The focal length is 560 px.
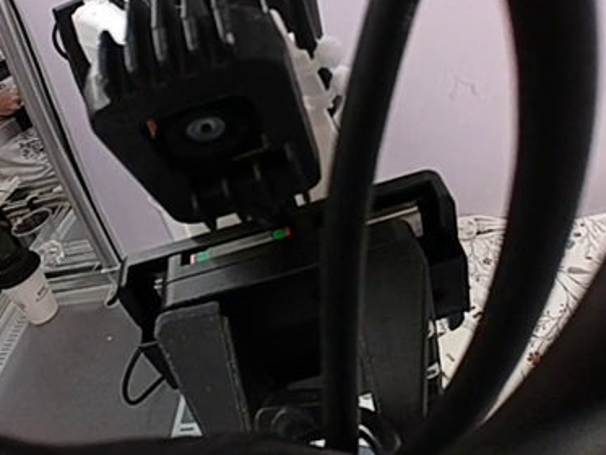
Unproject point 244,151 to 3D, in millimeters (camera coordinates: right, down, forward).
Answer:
(-12, -15, 109)

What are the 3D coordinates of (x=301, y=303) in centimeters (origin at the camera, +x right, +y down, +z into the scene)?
(0.0, 2.1, 15.1)

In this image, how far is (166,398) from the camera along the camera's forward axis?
25.51 inches

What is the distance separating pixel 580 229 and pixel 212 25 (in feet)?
2.451

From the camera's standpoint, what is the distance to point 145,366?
27.82 inches

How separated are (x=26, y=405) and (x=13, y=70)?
1.527ft

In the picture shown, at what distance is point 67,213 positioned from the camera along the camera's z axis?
116.8cm

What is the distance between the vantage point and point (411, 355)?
0.414 ft

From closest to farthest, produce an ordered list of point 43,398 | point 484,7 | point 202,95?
point 202,95
point 484,7
point 43,398

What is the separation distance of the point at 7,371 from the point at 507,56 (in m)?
0.857

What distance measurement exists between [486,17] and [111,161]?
0.559m

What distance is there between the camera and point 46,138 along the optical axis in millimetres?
734

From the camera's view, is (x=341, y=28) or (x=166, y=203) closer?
(x=166, y=203)

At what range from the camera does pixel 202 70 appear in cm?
8.2

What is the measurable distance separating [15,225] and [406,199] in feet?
4.116

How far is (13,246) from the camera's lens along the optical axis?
2.757ft

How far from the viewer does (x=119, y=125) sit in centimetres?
8.9

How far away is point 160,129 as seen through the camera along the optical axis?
0.094 metres

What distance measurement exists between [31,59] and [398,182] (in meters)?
0.694

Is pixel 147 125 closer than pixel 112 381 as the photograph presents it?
Yes

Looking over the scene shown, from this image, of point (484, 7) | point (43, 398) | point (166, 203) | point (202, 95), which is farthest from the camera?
point (43, 398)

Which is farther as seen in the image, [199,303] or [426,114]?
[426,114]

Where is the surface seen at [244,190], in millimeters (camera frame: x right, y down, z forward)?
(-13, -8, 120)
